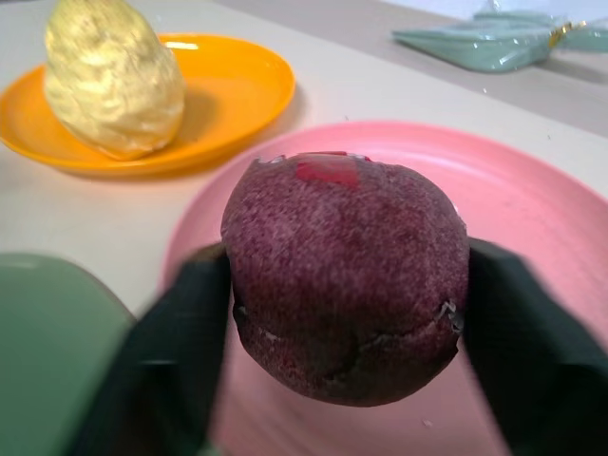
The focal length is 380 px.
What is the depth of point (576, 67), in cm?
34.5
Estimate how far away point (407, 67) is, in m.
0.341
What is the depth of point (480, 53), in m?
0.345
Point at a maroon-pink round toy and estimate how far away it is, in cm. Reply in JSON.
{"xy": [346, 275], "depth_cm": 7.0}
